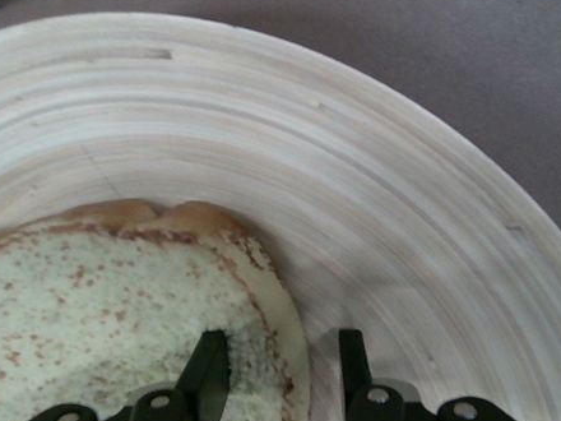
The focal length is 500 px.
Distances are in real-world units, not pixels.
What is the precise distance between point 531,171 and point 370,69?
59 millimetres

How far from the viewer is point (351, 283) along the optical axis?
0.158 metres

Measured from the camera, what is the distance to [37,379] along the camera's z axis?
168 mm

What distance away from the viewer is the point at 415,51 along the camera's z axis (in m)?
0.149

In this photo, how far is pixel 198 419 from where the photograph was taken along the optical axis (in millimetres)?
128

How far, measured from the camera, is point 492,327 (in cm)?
14.6

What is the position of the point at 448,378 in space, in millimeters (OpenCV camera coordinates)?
(54, 54, 158)

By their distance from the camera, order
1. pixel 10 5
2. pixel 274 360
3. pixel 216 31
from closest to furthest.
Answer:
pixel 216 31
pixel 274 360
pixel 10 5

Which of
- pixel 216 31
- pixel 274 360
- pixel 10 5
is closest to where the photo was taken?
pixel 216 31

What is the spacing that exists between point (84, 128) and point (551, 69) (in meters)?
0.142

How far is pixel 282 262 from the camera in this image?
16.2 cm

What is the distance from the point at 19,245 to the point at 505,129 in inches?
6.11

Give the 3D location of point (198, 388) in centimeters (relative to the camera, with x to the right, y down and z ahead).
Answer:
(-2.1, 4.5, 13.0)

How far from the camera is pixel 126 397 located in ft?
0.537

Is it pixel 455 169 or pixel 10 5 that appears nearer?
pixel 455 169

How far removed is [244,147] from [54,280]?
0.074 metres

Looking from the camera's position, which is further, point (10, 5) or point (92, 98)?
point (10, 5)

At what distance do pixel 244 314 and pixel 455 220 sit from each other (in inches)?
2.65

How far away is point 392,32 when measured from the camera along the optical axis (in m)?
0.150

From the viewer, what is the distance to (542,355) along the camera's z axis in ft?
0.467

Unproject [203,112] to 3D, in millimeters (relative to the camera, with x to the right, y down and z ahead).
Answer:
(-22, -28, 142)

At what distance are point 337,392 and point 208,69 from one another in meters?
0.113

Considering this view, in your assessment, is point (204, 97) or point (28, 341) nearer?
point (204, 97)
